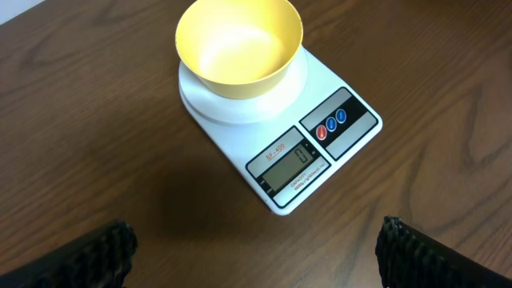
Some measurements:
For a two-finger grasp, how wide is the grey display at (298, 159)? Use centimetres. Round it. 2
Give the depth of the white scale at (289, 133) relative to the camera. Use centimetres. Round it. 27
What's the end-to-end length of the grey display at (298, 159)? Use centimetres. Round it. 5
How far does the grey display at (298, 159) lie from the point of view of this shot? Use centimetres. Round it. 26
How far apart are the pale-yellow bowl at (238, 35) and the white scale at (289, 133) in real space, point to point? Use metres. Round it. 0.12
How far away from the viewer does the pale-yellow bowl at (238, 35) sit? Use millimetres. 290
